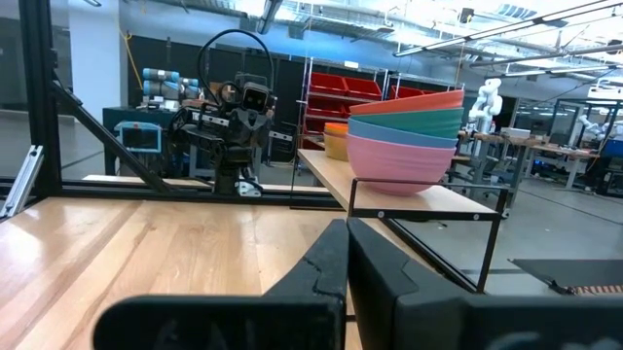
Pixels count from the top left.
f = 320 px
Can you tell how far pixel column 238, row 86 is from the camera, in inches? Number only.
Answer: 24.1
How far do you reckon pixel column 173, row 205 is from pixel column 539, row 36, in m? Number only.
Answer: 6.207
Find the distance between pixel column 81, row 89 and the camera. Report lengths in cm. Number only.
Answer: 364.0
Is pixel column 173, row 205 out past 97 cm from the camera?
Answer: No.
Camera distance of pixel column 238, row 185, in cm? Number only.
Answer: 77.3
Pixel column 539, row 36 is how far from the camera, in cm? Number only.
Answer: 494.2
